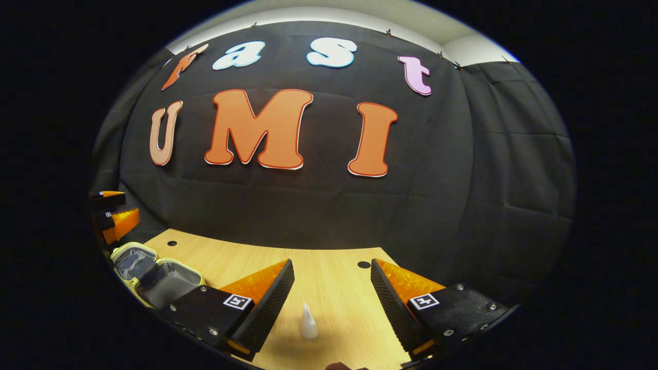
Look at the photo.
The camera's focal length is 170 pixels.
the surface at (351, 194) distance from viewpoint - 21.9 inches
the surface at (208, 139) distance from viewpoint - 16.2 inches
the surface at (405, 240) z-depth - 26.3 inches
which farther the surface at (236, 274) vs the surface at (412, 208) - the surface at (412, 208)
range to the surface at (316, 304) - 12.7 inches
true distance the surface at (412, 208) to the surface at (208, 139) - 32.4 inches
